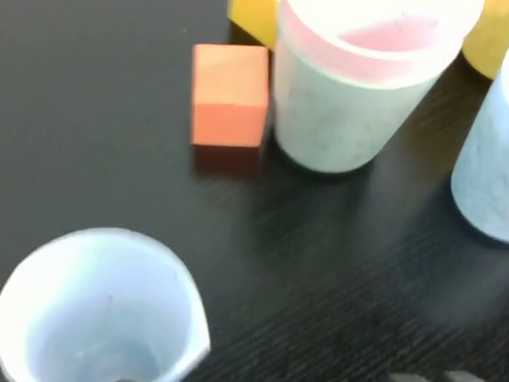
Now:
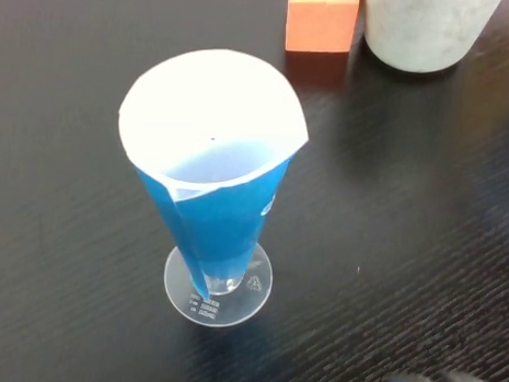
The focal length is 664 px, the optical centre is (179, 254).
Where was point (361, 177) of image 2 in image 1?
[275, 288]
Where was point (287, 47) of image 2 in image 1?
[194, 141]
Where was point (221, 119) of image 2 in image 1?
[120, 282]
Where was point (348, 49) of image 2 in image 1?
[258, 144]
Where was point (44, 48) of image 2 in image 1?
out of view
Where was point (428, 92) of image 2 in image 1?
[340, 192]
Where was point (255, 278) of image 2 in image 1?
out of view
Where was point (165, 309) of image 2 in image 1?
out of view
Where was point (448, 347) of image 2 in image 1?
out of view
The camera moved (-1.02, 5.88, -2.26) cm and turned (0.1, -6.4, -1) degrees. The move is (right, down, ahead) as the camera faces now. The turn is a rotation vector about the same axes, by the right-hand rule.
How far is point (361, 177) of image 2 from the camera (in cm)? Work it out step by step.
Same point in image 1: (275, 288)
Lens distortion: small
Corrected for the turn = (275, 288) rotated by (-0.1, 6.4, 1) degrees = (352, 292)
Parallax in y = 292 − 177 = 115 px
Pixels from centre = 292 − 254 = 38 px
Depth = (focal length × move down − pixels from centre × move ahead) / parallax = (664 × 5.88 − 38 × (-2.26)) / 115 = (3904.32 − (-85.88)) / 115 = 3990.2 / 115 = 34.7 cm
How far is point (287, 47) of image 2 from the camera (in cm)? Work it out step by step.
Same point in image 1: (194, 141)
Lens distortion: small
Corrected for the turn = (194, 141) rotated by (-0.1, 6.4, 1) degrees = (271, 142)
Parallax in y = 142 − 47 = 95 px
Pixels from centre = 142 − 254 = -112 px
Depth = (focal length × move down − pixels from centre × move ahead) / parallax = (664 × 5.88 − (-112) × (-2.26)) / 95 = (3904.32 − 253.12) / 95 = 3651.2 / 95 = 38.4 cm
